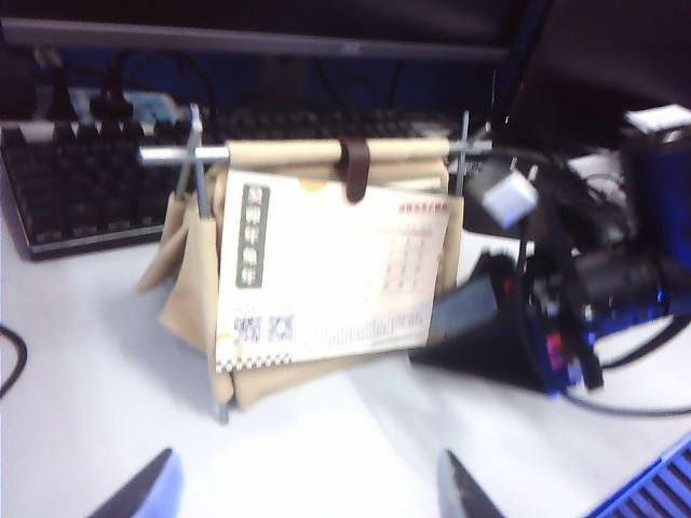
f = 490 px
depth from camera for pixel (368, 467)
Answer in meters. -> 0.296 m.
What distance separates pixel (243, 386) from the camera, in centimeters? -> The camera is 29.7 cm from pixel (243, 386).
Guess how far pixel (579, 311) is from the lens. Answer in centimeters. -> It's about 28.7 cm away.
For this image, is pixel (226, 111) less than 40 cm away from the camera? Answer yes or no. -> No
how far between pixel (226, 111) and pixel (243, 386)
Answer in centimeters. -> It comes to 37.3 cm.
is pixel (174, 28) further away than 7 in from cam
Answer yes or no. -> Yes
